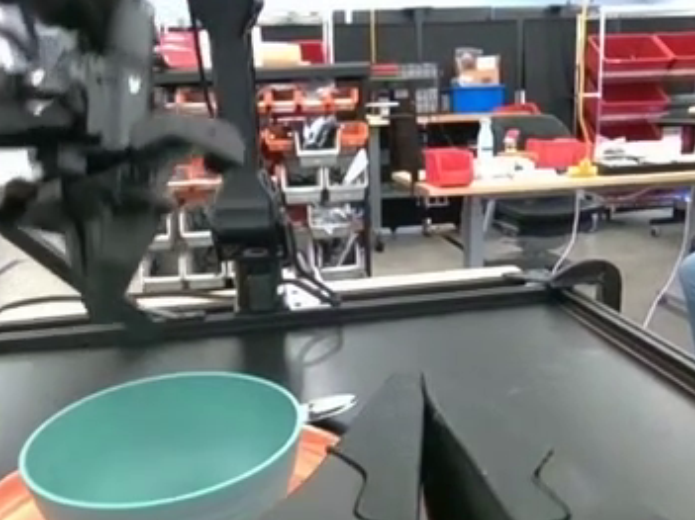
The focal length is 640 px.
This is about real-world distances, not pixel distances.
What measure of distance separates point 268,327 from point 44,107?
415mm

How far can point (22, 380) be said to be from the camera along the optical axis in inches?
24.20

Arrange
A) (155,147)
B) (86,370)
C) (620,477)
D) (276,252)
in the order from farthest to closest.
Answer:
(276,252), (86,370), (620,477), (155,147)

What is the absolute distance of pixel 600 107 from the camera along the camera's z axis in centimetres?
355.4

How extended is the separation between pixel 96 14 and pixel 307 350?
0.382 metres

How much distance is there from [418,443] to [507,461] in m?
0.011

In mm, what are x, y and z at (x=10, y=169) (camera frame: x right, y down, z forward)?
(-186, -50, 361)

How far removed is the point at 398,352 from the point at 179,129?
0.355m

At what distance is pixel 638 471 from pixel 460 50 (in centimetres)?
388.0

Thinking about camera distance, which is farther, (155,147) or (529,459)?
(155,147)

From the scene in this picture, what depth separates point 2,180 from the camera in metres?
0.366

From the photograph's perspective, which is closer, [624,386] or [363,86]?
[624,386]

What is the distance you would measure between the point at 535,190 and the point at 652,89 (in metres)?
1.854

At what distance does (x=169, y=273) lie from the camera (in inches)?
75.77

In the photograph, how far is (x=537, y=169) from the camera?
2.455m

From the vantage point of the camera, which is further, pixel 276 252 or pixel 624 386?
pixel 276 252

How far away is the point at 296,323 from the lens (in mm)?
720

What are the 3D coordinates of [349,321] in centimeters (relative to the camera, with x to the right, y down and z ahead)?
(0.2, 6.9, 72.2)

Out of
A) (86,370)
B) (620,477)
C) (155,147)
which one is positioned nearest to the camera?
(155,147)

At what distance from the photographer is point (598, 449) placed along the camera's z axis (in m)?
0.443

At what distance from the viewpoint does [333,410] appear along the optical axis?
0.506 metres

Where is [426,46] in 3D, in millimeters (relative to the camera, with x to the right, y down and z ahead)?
(482, -1293, 3971)

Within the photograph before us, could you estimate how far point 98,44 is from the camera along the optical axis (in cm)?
36.4
